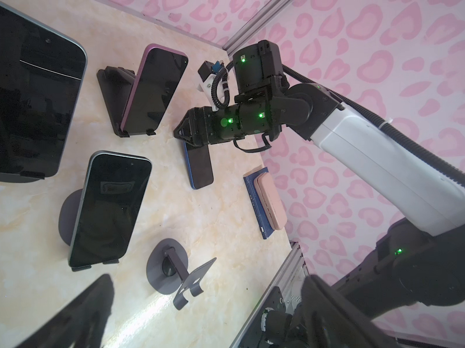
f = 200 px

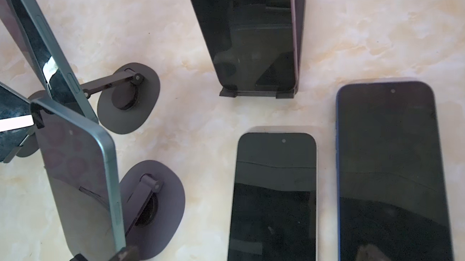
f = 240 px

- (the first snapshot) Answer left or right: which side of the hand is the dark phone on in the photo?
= left
